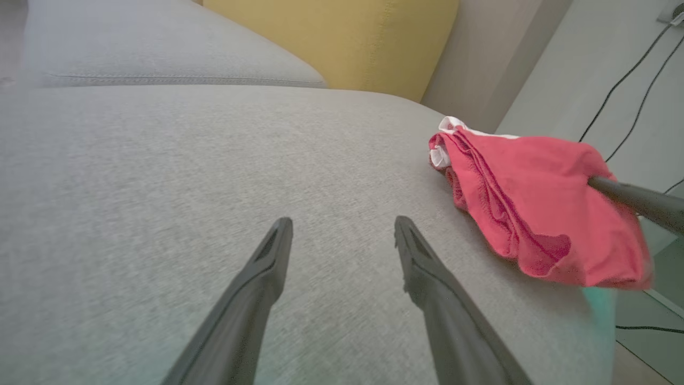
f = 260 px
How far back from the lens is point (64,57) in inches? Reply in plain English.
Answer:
Around 14 inches.
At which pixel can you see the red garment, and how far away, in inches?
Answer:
(534,203), 8 inches
